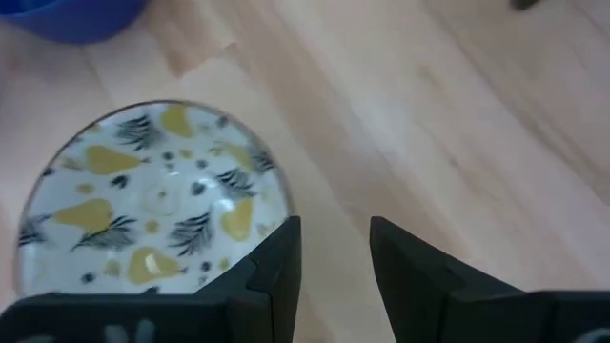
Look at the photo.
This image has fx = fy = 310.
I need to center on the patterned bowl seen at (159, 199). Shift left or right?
left
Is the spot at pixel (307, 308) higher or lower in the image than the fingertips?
lower
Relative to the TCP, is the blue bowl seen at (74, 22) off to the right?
no
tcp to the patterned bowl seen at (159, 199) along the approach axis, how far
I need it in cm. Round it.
approx. 6 cm
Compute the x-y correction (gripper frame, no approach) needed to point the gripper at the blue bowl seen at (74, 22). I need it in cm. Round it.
14 cm left, 7 cm up
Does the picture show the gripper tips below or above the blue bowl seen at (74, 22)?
below
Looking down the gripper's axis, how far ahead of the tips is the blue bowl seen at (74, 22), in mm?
approx. 99 mm
